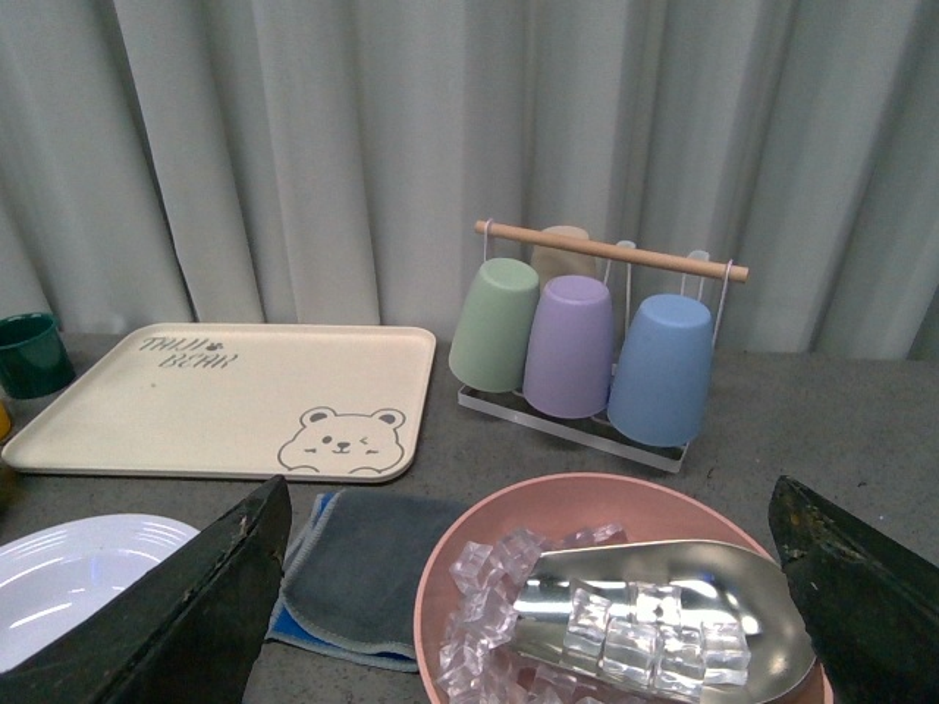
Query: Which side of the image is free of the metal scoop at (728, 583), left or right?
Result: left
Query: Gripper yanks the metal scoop at (728, 583) sideways, camera view: which way does it go, left or right?
Result: left
